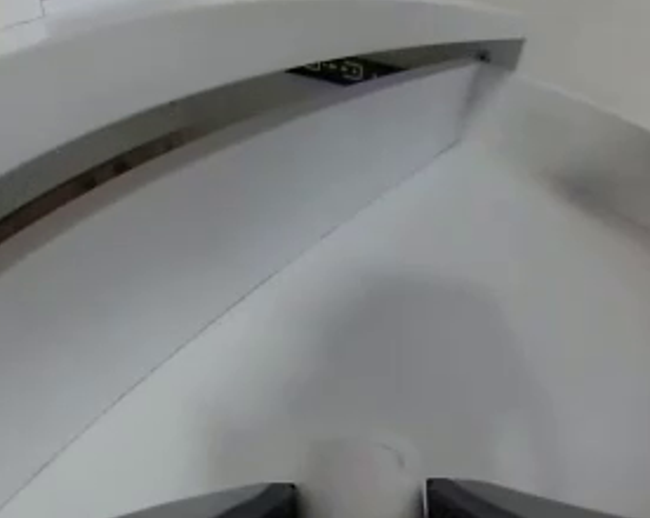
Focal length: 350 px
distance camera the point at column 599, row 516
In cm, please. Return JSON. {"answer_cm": 4.8}
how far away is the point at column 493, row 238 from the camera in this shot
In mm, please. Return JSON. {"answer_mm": 221}
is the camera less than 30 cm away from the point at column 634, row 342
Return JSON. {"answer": true}
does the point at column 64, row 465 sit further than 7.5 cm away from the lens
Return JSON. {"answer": true}
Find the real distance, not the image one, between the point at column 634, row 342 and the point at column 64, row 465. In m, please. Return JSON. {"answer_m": 0.304}
